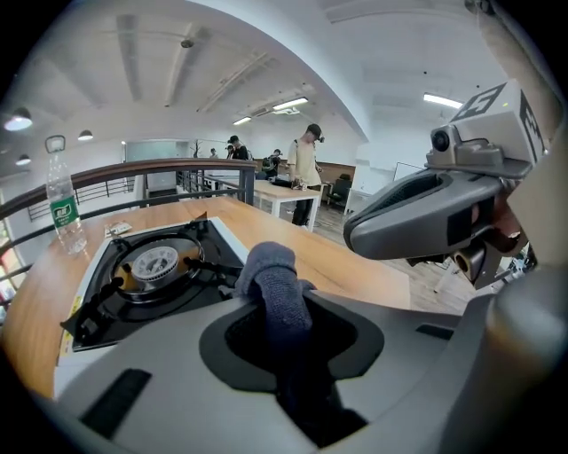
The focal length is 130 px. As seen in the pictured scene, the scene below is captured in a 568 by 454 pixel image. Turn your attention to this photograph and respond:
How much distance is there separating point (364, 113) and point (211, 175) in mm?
3373

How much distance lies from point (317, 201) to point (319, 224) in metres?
1.152

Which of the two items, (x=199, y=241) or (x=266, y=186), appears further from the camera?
(x=266, y=186)

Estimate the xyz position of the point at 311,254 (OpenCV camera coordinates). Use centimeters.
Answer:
(7.2, 7.4, 34.6)

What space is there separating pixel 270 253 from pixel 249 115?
5.602 m

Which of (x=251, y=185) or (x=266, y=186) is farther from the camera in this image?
(x=266, y=186)

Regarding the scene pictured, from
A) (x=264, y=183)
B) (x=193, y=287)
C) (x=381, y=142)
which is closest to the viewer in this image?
(x=193, y=287)

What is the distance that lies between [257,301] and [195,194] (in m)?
0.938

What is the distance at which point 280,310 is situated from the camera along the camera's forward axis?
0.072m

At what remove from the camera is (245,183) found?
106.2 cm

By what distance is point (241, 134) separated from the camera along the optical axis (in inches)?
195.94

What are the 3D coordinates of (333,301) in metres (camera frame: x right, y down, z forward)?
(0.032, 0.050, 0.079)

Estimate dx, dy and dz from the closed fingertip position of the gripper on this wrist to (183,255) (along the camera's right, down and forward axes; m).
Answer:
(-0.151, -0.011, 0.051)

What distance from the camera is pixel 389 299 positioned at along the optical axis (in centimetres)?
21.3

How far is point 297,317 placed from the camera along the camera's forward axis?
73mm

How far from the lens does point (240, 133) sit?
4.933 meters

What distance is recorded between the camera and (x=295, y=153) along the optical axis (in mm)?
1825

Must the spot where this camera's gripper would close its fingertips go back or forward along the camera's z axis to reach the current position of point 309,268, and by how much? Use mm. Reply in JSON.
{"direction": "forward", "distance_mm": 184}

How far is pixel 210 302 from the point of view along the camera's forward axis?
0.112 metres

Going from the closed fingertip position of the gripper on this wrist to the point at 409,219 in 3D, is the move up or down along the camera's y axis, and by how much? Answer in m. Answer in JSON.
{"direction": "up", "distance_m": 0.057}

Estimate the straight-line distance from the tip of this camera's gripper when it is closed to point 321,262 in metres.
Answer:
0.224

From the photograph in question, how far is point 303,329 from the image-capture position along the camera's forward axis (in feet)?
0.235

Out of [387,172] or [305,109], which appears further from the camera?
[305,109]

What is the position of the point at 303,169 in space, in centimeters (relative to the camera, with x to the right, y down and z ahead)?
(27.4, -83.8, 188.9)

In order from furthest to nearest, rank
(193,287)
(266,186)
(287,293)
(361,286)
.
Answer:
(266,186), (361,286), (193,287), (287,293)

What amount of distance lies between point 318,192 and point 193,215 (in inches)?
57.16

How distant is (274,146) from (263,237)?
5648mm
